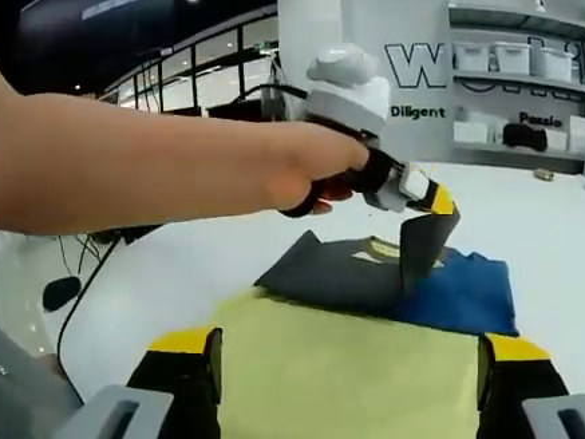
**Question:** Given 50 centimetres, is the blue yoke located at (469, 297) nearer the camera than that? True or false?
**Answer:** true

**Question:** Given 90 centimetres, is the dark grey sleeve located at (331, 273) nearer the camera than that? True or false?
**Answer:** true

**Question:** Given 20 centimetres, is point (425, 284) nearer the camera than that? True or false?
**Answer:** false

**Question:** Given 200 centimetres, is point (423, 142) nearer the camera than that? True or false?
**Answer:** false

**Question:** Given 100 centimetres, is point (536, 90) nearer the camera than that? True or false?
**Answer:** false

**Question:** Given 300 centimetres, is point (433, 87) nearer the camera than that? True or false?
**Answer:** true

